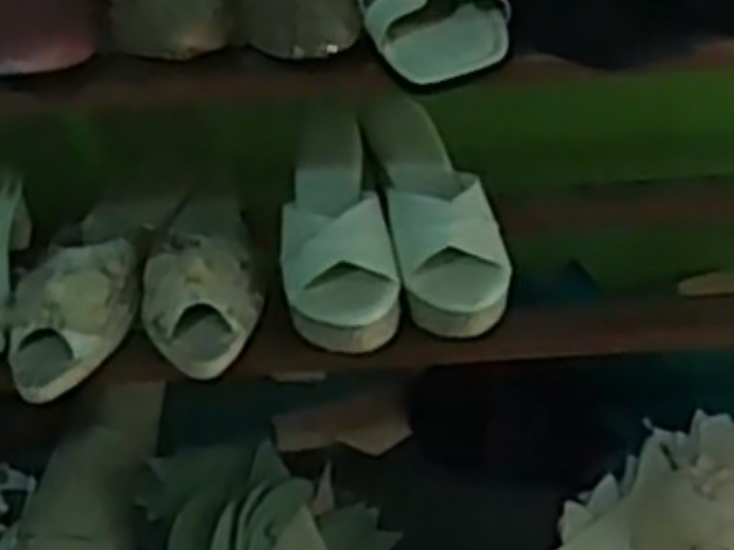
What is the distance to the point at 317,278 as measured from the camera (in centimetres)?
92.4

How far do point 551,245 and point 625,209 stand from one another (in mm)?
233

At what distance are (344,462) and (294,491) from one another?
0.107 metres

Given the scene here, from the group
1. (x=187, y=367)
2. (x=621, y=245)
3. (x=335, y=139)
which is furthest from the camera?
(x=621, y=245)

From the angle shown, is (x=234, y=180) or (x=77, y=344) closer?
(x=77, y=344)

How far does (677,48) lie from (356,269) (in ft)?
0.960

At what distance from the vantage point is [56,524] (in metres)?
1.079

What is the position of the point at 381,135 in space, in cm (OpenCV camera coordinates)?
(1.1, -10.9, 99.3)

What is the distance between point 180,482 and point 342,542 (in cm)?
14.3

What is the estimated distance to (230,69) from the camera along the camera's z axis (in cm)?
82.2

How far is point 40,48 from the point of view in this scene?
76.7cm

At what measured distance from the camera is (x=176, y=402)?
1.196 meters

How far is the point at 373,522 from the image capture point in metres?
1.097

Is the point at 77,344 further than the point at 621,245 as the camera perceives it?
No

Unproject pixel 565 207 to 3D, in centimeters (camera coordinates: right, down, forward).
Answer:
(16.8, -5.7, 107.9)

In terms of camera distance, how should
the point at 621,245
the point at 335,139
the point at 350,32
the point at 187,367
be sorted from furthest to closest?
the point at 621,245, the point at 335,139, the point at 187,367, the point at 350,32

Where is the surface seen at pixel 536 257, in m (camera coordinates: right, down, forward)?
(0.174, -0.018, 1.314)

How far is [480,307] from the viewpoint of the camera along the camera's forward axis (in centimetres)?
91.2

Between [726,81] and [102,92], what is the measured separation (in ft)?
2.103

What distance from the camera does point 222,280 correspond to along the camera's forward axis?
934mm

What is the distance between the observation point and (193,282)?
3.027 ft

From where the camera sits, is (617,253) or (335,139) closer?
(335,139)

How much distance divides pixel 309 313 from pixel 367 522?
26.4 cm
